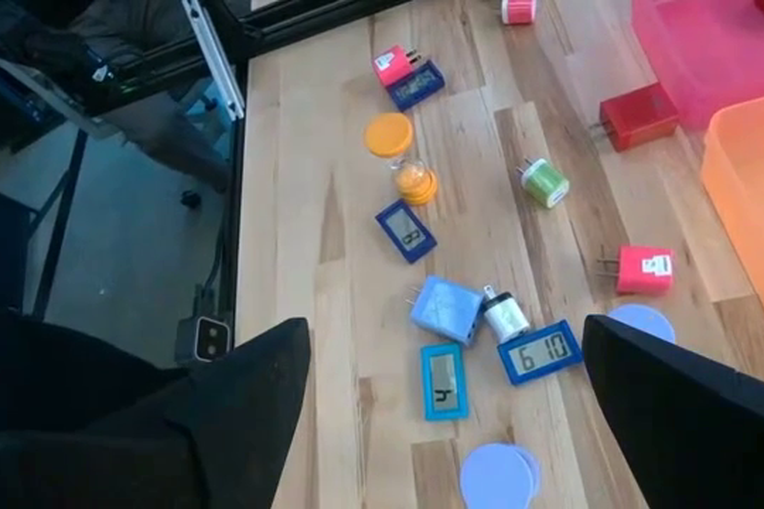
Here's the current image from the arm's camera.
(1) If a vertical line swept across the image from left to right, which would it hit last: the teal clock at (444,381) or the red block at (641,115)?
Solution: the red block
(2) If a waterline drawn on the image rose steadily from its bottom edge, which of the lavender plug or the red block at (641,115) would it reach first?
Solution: the lavender plug
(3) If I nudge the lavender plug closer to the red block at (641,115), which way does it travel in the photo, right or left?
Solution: right
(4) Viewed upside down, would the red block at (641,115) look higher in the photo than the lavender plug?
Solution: no
